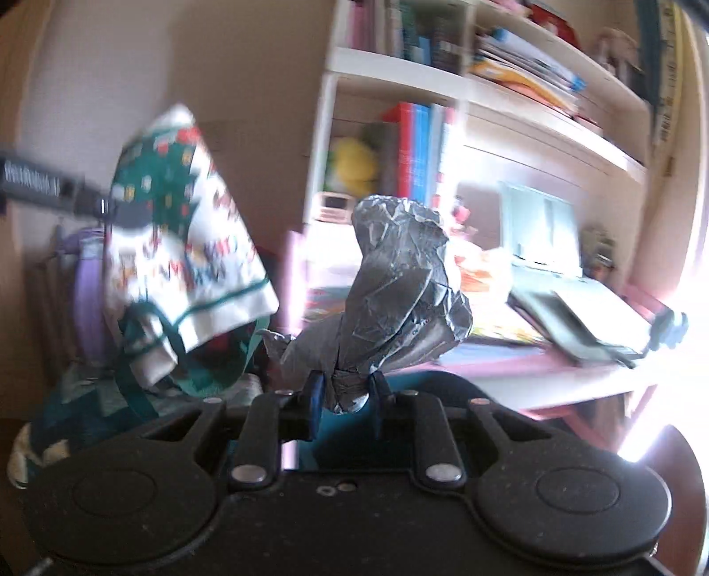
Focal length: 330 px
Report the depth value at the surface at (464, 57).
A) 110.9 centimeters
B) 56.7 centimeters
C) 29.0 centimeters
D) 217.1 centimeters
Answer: B
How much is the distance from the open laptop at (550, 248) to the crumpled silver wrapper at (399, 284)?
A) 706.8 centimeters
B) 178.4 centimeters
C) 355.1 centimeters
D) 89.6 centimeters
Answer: D
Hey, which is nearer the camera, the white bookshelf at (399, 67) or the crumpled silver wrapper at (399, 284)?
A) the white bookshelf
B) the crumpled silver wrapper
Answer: B
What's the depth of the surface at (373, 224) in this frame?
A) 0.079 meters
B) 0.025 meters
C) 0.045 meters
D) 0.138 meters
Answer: D
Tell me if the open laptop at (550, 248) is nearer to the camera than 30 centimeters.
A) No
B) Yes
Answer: A
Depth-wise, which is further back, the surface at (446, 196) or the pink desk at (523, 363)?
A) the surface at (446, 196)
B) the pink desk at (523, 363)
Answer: A
